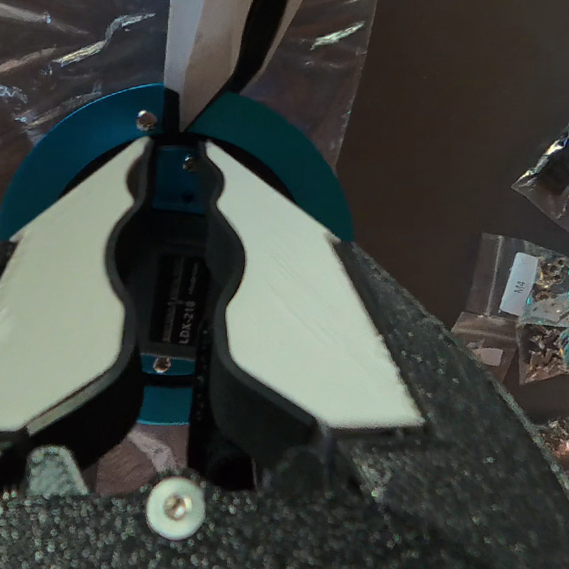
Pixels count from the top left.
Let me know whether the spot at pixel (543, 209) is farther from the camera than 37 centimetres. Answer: no
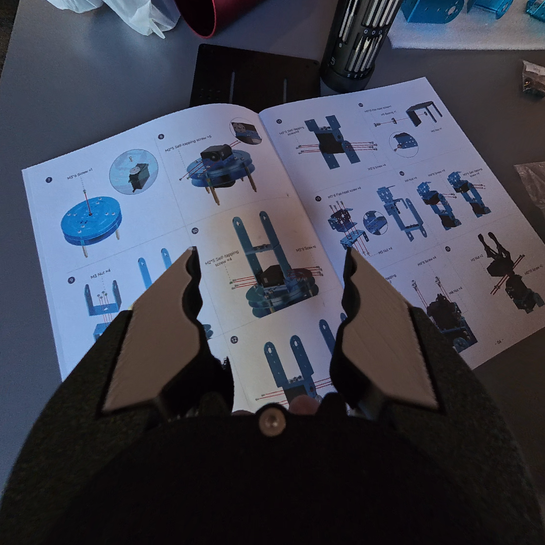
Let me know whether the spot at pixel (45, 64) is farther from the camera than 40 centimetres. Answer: no
